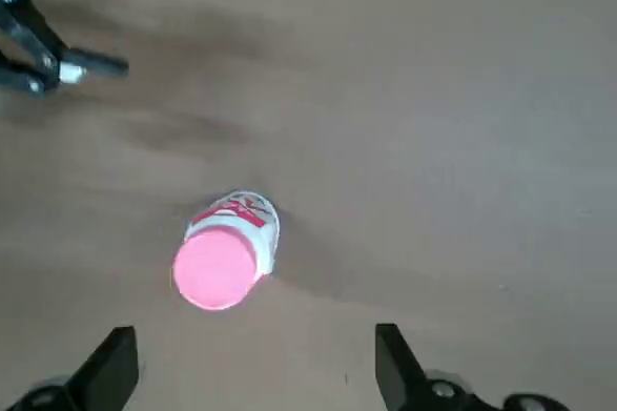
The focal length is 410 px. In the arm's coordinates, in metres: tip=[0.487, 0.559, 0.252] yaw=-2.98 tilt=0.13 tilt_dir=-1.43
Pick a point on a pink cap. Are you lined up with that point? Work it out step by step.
Pink cap: pixel (216, 266)
Going straight down, the gripper lands at: (274, 245)
Offset right in the picture ≈ -0.022 m
Offset up in the picture ≈ 0.018 m (measured parallel to the ground, though from here the point appears below the landing spot)
Picture right, in the arm's axes = (cos(yaw), sin(yaw)) = (cos(-2.98), sin(-2.98)) = (-0.987, -0.161)
Picture up, in the arm's axes = (-sin(yaw), cos(yaw)) = (0.161, -0.987)
Move = offset right × picture right + offset up × picture up = -0.022 × (-0.987, -0.161) + 0.018 × (0.161, -0.987) = (0.025, -0.014) m
Target = tip + move = (0.487, 0.559) + (0.025, -0.014) = (0.512, 0.545) m
Length of the move = √(0.025² + (-0.014)²) = 0.029 m
Lined up (within 0.02 m)? 0.029 ≥ 0.02, so no
